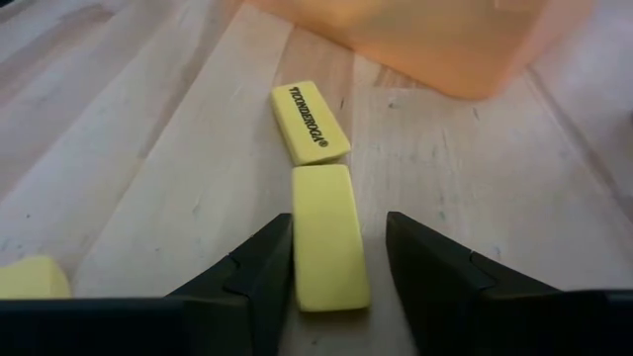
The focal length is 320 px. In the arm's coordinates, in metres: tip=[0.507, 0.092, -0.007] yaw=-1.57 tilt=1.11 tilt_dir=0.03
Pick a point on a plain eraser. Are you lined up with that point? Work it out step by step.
Plain eraser: at (328, 235)
Going straight down, the gripper lands at: (345, 229)
Gap right in the picture ≈ -0.006 m
Gap up in the picture ≈ -0.006 m
Picture right, in the arm's axes = (cos(yaw), sin(yaw)) = (cos(-1.57), sin(-1.57)) = (0.001, -1.000)
Picture up, in the arm's axes = (-sin(yaw), cos(yaw)) = (1.000, 0.001)
Move = gap right · picture right + gap up · picture up = -0.006 · (0.001, -1.000) + (-0.006) · (1.000, 0.001) = (-0.006, 0.006) m
New position = tip + move = (0.507, 0.092) + (-0.006, 0.006) = (0.501, 0.098) m
Length of the move = √((-0.006)² + 0.006²) = 0.008 m
Lined up (within 0.02 m)? 0.008 < 0.02, so yes
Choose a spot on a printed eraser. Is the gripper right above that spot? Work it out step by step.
Printed eraser: at (309, 123)
Going straight down, the gripper lands at: (345, 229)
Gap right in the picture ≈ -0.013 m
Gap up in the picture ≈ 0.046 m
Picture right, in the arm's axes = (cos(yaw), sin(yaw)) = (cos(-1.57), sin(-1.57)) = (0.001, -1.000)
Picture up, in the arm's axes = (-sin(yaw), cos(yaw)) = (1.000, 0.001)
Move = gap right · picture right + gap up · picture up = -0.013 · (0.001, -1.000) + 0.046 · (1.000, 0.001) = (0.046, 0.013) m
New position = tip + move = (0.507, 0.092) + (0.046, 0.013) = (0.553, 0.105) m
Length of the move = √(0.046² + 0.013²) = 0.048 m
Lined up (within 0.02 m)? 0.048 ≥ 0.02, so no
